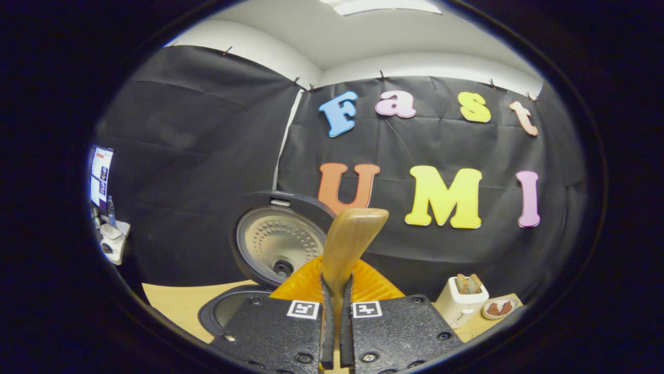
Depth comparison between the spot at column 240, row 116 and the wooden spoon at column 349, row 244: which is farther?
spot at column 240, row 116
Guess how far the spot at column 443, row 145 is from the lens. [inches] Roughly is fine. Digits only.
26
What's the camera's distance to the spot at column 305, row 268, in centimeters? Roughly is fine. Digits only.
11
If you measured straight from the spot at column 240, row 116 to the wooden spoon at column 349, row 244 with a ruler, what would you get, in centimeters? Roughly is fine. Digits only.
112
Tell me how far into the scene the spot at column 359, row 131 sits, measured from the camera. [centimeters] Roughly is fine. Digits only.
86
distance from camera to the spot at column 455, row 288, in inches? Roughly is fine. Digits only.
13
